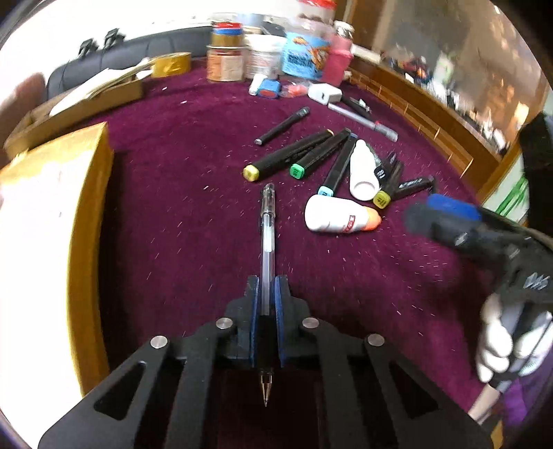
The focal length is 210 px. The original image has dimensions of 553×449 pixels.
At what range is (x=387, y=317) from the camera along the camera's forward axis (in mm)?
131

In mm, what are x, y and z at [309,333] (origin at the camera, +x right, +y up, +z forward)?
(16, -39, 71)

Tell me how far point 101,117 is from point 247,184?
30.2cm

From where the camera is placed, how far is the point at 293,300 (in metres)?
0.094

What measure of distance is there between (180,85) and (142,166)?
271 mm

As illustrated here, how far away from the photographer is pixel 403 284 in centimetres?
14.9

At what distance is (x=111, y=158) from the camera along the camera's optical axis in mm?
176

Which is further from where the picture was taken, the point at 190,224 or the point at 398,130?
the point at 398,130

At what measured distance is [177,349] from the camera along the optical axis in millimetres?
64

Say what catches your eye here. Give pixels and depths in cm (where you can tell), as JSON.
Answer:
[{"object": "clear ballpoint pen", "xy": [267, 235]}, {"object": "silver pen", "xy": [363, 121], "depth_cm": 32.3}, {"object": "orange cap", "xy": [373, 219], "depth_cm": 16.6}, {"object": "pink flask", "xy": [337, 60], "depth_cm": 36.8}, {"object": "white charger", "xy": [324, 94], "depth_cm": 33.6}, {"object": "gold-rimmed white box", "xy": [52, 221]}]

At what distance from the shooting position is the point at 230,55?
0.976ft

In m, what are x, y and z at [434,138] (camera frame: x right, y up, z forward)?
(0.753, 0.394, 0.664)

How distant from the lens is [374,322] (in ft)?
0.420

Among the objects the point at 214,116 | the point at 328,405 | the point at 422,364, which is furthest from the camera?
the point at 214,116

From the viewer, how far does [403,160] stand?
0.278 meters

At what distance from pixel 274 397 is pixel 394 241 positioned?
0.541ft

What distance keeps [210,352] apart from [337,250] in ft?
0.417

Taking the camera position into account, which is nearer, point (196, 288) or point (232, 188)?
point (196, 288)
